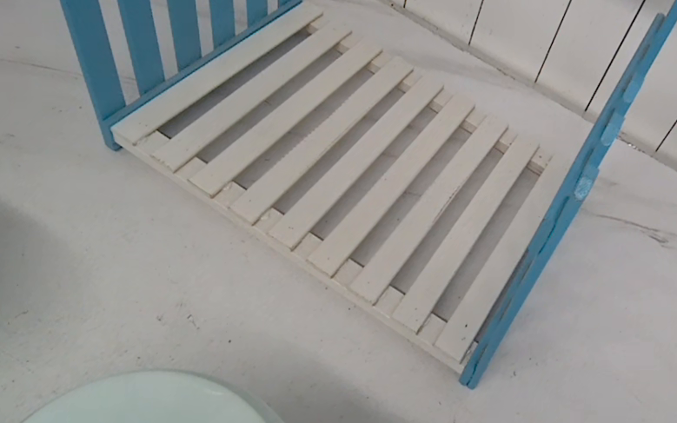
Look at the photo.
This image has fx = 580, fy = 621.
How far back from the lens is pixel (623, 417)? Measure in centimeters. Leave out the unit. 34.2
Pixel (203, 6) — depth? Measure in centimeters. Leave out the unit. 56.0
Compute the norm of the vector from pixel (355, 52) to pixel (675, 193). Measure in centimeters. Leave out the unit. 30.3
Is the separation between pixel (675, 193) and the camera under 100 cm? Yes
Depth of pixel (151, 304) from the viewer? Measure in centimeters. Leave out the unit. 36.8
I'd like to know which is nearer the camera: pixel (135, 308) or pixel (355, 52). pixel (135, 308)
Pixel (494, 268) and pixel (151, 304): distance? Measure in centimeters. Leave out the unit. 22.0
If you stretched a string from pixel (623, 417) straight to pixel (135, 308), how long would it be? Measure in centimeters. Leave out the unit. 30.9
